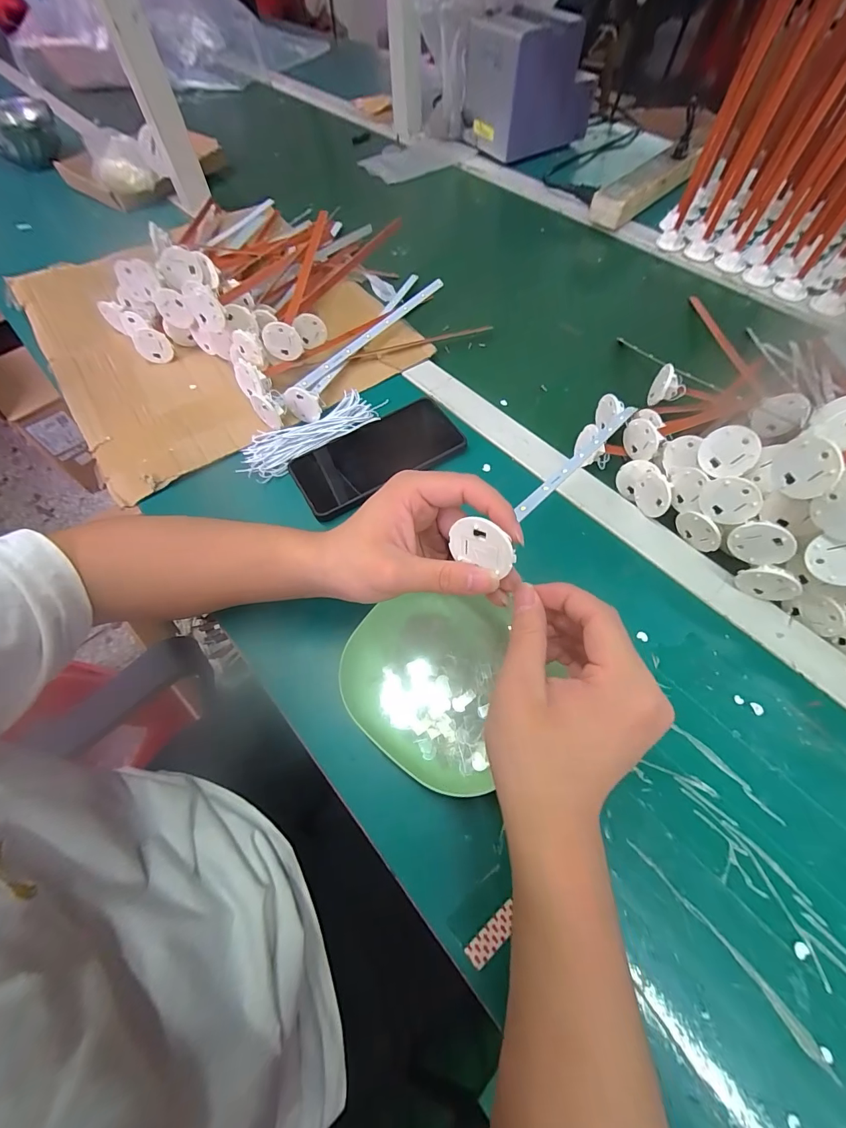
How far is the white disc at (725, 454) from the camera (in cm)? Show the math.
Opposite edges: (697, 451), (761, 451)
Actual size across the view ~ 4.9 cm
Size in pixels = 761 - 697 = 64 px
Focal length ~ 410 px
Distance from the camera = focal length * actual size / size in pixels = 410 * 4.9 / 64 = 31.4 cm
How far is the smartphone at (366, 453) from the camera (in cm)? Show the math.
Opposite edges: (303, 496), (451, 422)
Actual size across the view ~ 16.7 cm
Size in pixels = sqrt((451 - 303)**2 + (496 - 422)**2) = 165 px
Distance from the camera = focal length * actual size / size in pixels = 410 * 16.7 / 165 = 41.5 cm
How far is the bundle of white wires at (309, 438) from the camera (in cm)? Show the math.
Opposite edges: (242, 469), (370, 405)
Actual size across the view ~ 14.5 cm
Size in pixels = sqrt((370 - 242)**2 + (469 - 405)**2) = 143 px
Distance from the camera = focal length * actual size / size in pixels = 410 * 14.5 / 143 = 41.6 cm
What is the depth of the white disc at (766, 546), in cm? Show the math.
Opposite edges: (725, 543), (797, 543)
Actual size across the view ~ 5.3 cm
Size in pixels = 797 - 725 = 72 px
Distance from the camera = focal length * actual size / size in pixels = 410 * 5.3 / 72 = 30.2 cm
